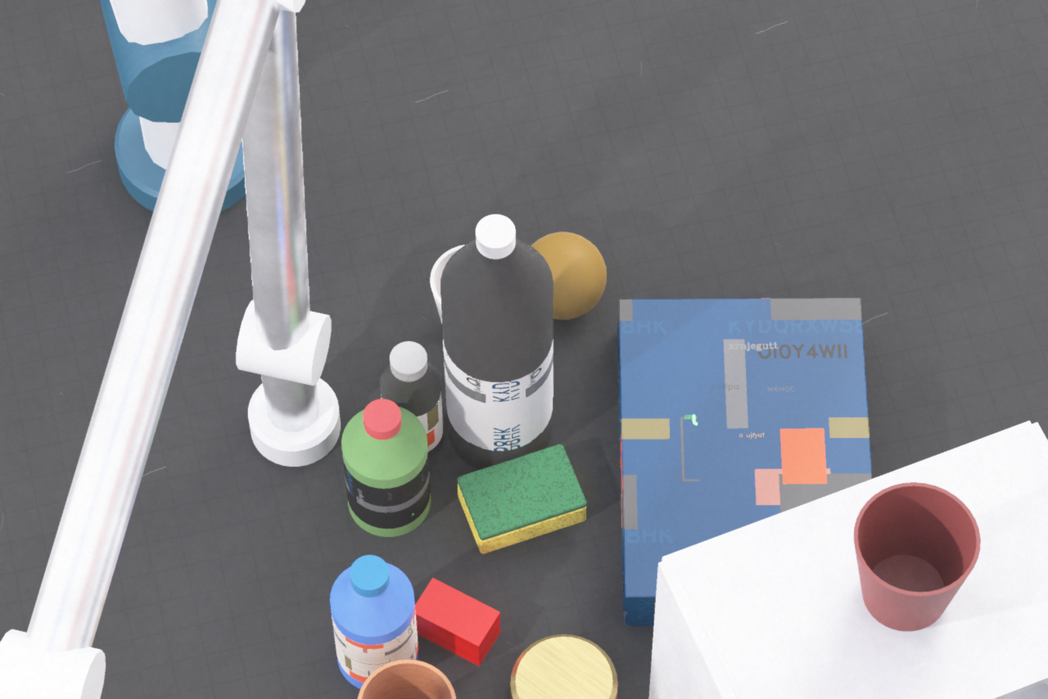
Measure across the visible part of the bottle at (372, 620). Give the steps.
Real size: about 6.3 cm
Opposite edges: (333, 625), (415, 615)
Size in pixels = sqrt((415 - 333)^2 + (625 - 615)^2) = 83 px
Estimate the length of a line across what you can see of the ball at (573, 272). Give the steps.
Real size: about 7.0 cm
Opposite edges: (561, 233), (586, 311)
Size in pixels = sqrt((586 - 561)^2 + (311 - 233)^2) = 82 px
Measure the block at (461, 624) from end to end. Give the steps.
Real size: about 6.9 cm
Opposite edges: (418, 602), (494, 641)
Size in pixels = sqrt((494 - 418)^2 + (641 - 602)^2) = 85 px
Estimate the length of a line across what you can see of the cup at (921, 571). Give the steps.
Real size: about 10.4 cm
Opposite edges: (908, 482), (930, 625)
Size in pixels = sqrt((930 - 908)^2 + (625 - 482)^2) = 145 px
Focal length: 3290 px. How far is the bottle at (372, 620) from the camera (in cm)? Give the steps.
Distance = focal length * real size / size in pixels = 3290 * 6.3 / 83 = 249.7 cm
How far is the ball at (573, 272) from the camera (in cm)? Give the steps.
Distance = focal length * real size / size in pixels = 3290 * 7.0 / 82 = 280.9 cm
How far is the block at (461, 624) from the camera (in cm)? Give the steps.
Distance = focal length * real size / size in pixels = 3290 * 6.9 / 85 = 267.1 cm
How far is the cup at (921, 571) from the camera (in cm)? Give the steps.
Distance = focal length * real size / size in pixels = 3290 * 10.4 / 145 = 236.0 cm
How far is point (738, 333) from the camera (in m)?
2.73
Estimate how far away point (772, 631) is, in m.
2.33
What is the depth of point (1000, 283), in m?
2.82
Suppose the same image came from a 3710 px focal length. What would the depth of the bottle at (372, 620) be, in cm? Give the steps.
Distance = focal length * real size / size in pixels = 3710 * 6.3 / 83 = 281.6 cm
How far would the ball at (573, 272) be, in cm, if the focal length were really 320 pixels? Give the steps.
Distance = focal length * real size / size in pixels = 320 * 7.0 / 82 = 27.3 cm
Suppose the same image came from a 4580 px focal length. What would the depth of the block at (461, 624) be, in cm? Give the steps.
Distance = focal length * real size / size in pixels = 4580 * 6.9 / 85 = 371.8 cm
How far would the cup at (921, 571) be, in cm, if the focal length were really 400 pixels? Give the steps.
Distance = focal length * real size / size in pixels = 400 * 10.4 / 145 = 28.7 cm
